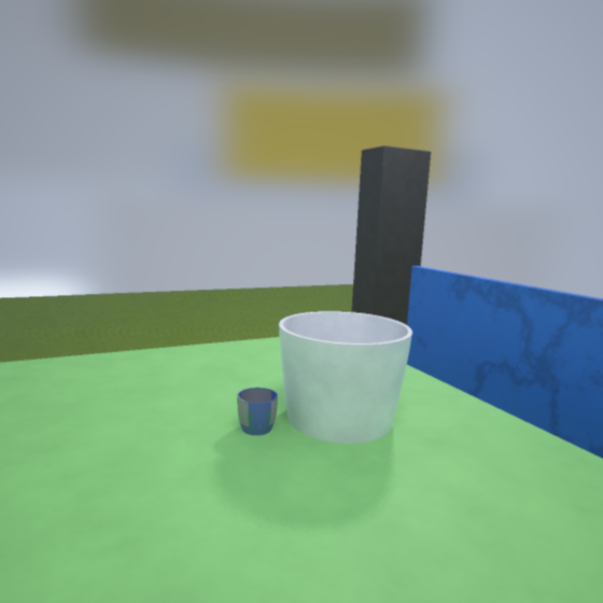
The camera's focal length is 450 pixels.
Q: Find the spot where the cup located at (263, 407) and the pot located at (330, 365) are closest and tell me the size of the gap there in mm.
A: 12
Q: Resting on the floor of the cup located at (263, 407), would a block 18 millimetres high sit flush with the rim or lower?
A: yes
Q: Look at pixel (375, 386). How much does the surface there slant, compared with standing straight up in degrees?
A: 6
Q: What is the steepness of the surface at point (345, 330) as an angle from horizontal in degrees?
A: 85
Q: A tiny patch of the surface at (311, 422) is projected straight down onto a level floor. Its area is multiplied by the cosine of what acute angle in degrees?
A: 81
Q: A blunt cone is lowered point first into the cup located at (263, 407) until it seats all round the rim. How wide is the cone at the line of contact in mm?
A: 43
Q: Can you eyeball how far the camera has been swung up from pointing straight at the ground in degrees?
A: 79
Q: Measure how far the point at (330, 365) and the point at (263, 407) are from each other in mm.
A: 89
